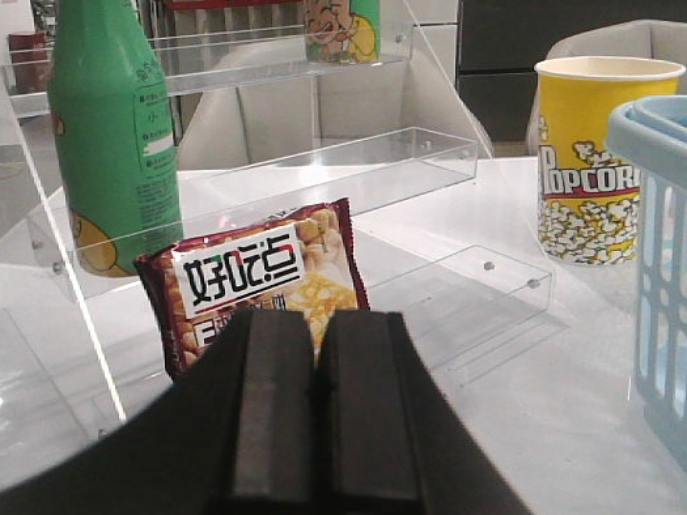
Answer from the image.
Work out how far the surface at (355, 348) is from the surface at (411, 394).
1.3cm

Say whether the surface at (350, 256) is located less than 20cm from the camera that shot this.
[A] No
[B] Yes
A

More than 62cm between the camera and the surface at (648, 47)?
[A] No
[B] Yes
B

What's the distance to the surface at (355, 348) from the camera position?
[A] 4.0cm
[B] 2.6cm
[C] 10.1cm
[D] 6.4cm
C

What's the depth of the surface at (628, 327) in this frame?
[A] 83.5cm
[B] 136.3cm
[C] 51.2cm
C

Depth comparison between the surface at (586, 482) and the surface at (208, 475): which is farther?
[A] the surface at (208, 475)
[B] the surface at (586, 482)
B

